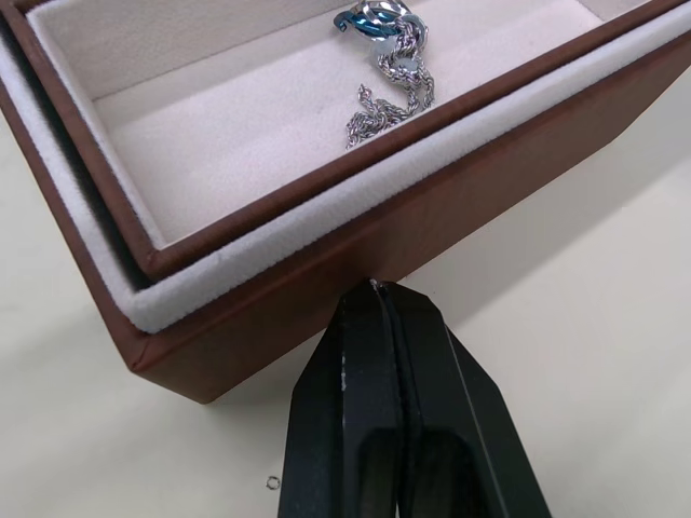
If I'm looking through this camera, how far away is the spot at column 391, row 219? approximately 7.6 centimeters
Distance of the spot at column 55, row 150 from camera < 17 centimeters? yes
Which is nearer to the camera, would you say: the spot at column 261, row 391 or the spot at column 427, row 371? the spot at column 427, row 371
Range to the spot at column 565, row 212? approximately 13.8 centimeters
